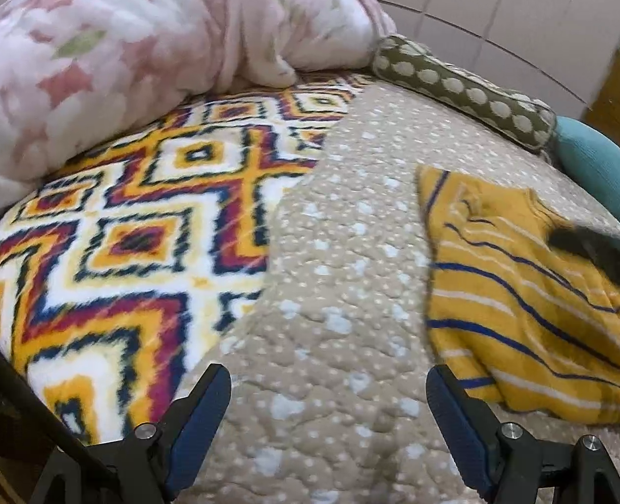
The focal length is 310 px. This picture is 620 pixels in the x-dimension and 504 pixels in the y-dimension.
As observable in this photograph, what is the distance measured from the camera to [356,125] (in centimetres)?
36.7

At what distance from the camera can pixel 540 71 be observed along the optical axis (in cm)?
132.6

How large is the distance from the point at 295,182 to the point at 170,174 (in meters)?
0.116

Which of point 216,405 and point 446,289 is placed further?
point 446,289

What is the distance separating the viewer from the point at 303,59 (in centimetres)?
43.9

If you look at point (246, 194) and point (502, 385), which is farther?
point (246, 194)

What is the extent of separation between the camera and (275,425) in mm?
118

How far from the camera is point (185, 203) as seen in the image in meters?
0.229

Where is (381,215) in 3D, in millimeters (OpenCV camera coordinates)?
(59, -31, 248)

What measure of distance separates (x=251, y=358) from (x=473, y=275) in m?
0.154

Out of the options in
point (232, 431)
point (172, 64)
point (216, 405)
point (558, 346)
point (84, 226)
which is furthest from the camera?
point (172, 64)

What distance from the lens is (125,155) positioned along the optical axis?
0.263 metres

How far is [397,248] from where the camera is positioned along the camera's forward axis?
22.8 centimetres

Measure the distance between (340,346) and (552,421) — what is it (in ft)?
0.515

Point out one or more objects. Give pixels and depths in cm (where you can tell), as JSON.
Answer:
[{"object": "beige dotted quilt", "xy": [346, 262], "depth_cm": 20.7}, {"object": "pink floral blanket", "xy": [109, 64]}, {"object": "diamond-patterned blanket", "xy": [133, 231], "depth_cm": 19.9}, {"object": "small yellow shirt", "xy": [530, 296], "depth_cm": 18.1}]

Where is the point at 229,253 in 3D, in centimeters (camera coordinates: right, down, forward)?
(-5.4, 0.0, 20.2)

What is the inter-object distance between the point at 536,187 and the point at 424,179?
0.954 feet

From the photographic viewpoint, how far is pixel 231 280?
0.611 ft
